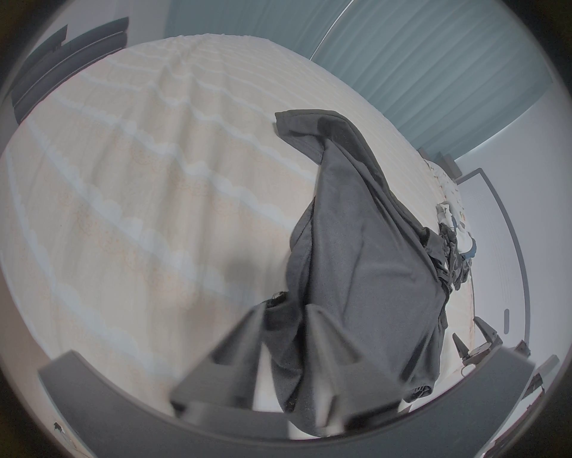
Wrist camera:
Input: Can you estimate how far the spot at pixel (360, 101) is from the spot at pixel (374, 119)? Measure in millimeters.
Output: About 170 mm apart.
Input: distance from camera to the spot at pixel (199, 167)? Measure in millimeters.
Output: The camera is 124 mm from the spot at pixel (199, 167).
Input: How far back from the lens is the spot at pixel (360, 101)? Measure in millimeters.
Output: Roughly 625 mm from the viewpoint.
